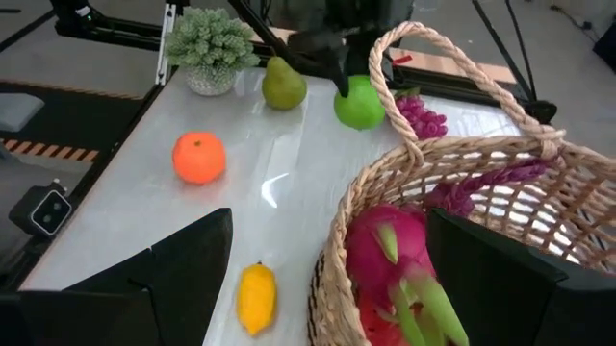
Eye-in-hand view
From the viewpoint of this photo, the basket located at column 462, row 192 is 30.3 centimetres away.
When the pink dragon fruit located at column 391, row 252 and the green apple located at column 359, row 104 are compared by distance to the camera, the closer is the pink dragon fruit.
From the lens, the point at column 138, row 57 is about 202.9 centimetres away.
Between the green apple located at column 359, row 104 and the pink dragon fruit located at column 391, row 252, the distance is 30.2 centimetres.
From where the picture was taken, the point at column 485, row 34 is about 284.6 centimetres away.
The 3D distance between the point at column 138, row 57 and the basket located at column 462, row 192 comes to 226.3 centimetres.
Between the point at column 316, row 144 and the point at column 339, row 32, the lens is nearest to the point at column 339, row 32.
In this image, the depth of the point at column 173, row 313 is roughly 6.8 centimetres.
